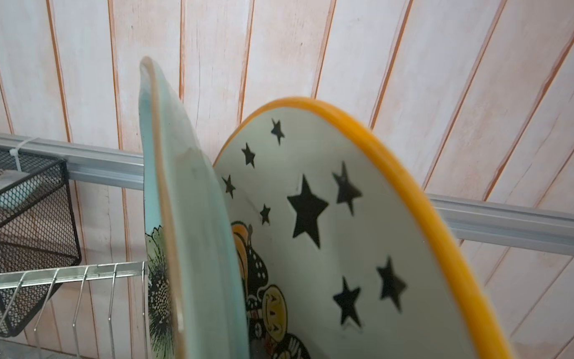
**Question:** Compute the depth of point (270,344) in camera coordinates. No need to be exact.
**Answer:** Approximately 0.12 m.

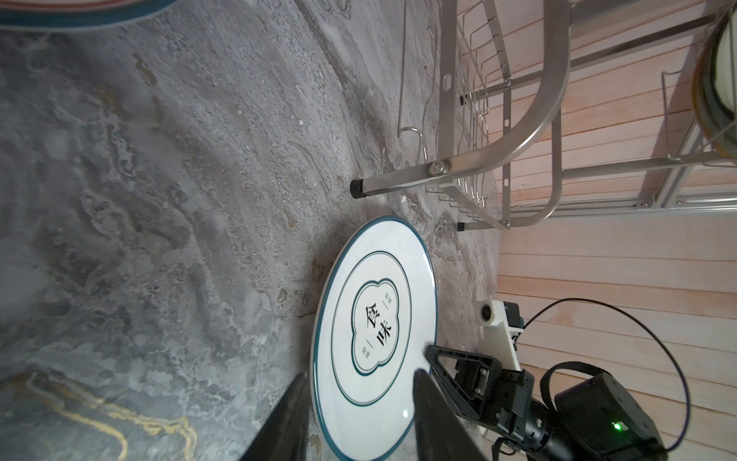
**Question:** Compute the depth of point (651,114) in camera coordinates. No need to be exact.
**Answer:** Approximately 0.53 m.

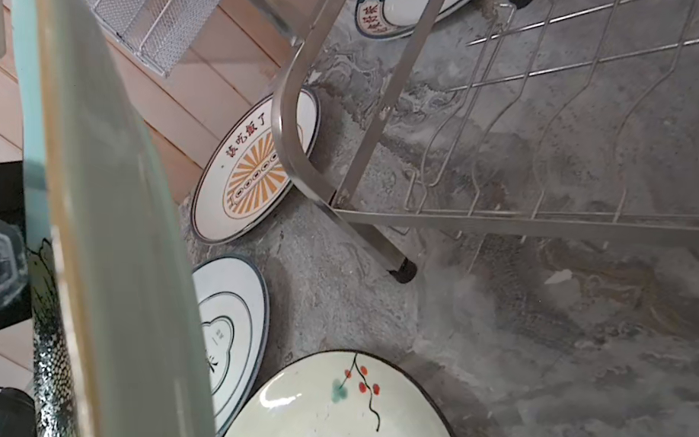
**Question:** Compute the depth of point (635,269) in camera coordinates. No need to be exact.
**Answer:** Approximately 0.31 m.

